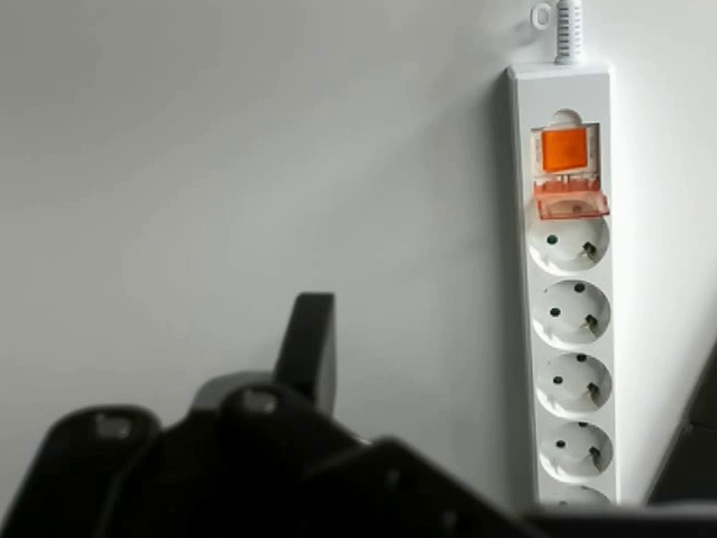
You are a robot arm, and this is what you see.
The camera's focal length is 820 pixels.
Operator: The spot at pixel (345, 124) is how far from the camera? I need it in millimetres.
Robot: 446 mm
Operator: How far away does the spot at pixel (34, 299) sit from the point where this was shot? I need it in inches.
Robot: 20.3 in
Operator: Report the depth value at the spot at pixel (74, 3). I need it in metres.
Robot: 0.445 m
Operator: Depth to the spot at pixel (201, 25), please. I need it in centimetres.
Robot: 43.8 cm
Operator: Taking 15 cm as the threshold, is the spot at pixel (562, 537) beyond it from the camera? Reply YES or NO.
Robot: NO
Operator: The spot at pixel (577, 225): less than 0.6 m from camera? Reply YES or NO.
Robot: YES
